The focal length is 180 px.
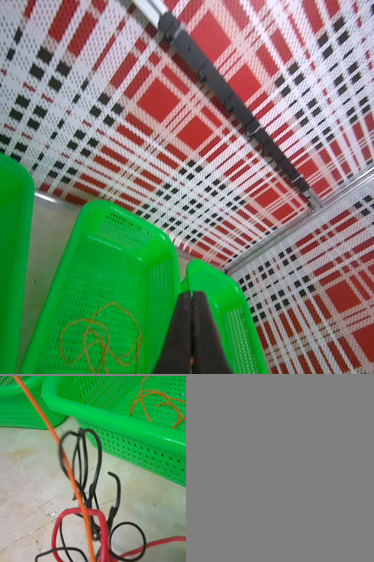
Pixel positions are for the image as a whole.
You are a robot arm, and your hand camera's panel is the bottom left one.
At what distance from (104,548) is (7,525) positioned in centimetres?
19.8

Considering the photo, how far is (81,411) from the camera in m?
0.17

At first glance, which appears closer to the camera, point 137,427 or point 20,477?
point 137,427

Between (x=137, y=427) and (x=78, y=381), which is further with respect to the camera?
(x=78, y=381)

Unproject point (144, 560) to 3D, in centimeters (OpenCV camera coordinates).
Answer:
(5.0, 8.2, 16.7)

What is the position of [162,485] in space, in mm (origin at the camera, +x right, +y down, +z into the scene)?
(83, 19, 212)

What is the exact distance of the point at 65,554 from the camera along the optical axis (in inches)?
7.53

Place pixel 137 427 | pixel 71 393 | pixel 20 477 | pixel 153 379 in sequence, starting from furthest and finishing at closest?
1. pixel 153 379
2. pixel 20 477
3. pixel 71 393
4. pixel 137 427

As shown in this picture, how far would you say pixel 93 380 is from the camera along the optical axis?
28.5 centimetres

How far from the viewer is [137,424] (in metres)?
0.14

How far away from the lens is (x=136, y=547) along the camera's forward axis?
0.579ft

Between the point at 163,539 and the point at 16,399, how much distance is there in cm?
27.0

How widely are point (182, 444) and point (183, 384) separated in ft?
0.81

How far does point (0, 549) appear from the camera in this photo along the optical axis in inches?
8.53

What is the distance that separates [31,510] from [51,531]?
4.7cm

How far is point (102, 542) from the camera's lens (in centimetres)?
8.5

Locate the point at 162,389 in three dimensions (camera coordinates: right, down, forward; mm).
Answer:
(120, -126, 319)

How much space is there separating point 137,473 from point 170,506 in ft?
0.19

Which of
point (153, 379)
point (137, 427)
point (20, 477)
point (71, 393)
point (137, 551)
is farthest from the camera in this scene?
point (153, 379)

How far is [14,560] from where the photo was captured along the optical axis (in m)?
0.20

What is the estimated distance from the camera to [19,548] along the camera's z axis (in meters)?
0.21

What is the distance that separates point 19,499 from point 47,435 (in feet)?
0.42
